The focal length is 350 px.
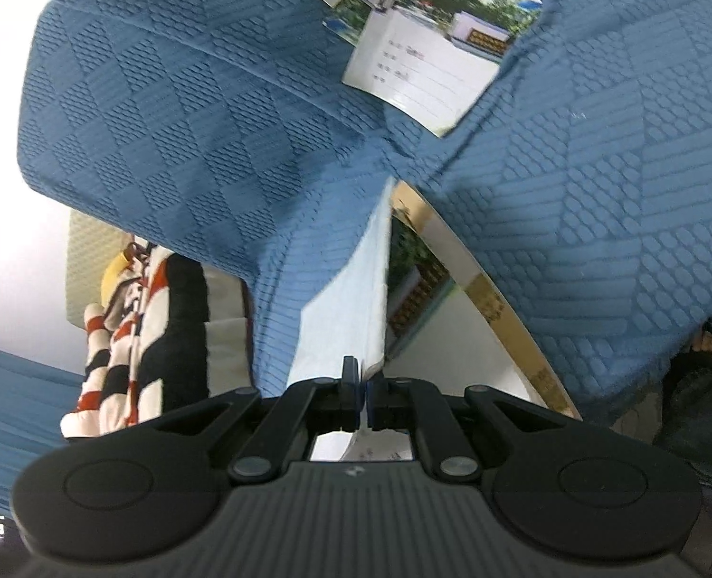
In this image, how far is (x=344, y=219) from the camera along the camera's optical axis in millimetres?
417

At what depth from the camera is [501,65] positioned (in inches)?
10.22

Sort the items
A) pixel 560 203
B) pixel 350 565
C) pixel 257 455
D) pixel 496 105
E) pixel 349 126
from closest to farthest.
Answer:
pixel 350 565, pixel 257 455, pixel 560 203, pixel 496 105, pixel 349 126

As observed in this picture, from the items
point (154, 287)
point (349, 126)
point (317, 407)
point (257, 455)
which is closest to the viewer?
point (257, 455)

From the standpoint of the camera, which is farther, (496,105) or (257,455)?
(496,105)

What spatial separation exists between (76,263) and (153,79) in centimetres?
179.8

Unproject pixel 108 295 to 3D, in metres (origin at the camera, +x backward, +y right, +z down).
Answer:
(-1.364, -1.161, 0.033)

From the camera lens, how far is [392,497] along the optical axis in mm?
50

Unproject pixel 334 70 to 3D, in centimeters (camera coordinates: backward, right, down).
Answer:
(-32.5, -2.4, -23.3)

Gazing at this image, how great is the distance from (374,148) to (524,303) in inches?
10.56

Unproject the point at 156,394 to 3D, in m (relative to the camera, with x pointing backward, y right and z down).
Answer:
(-0.452, -0.298, 0.158)

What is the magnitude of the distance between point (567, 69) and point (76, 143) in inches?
23.65

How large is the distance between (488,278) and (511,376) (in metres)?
0.07

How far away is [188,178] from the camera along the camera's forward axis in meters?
0.44

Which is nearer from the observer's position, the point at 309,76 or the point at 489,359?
the point at 489,359

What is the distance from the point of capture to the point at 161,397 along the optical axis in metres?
0.44

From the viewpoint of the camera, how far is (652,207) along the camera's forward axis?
149mm

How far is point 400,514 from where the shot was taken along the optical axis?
0.05 meters

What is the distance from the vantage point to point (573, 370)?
0.17 meters

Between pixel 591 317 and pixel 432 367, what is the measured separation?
0.387ft

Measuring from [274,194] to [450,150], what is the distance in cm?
28.3

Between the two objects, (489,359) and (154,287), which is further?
(154,287)

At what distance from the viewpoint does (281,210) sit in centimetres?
51.8
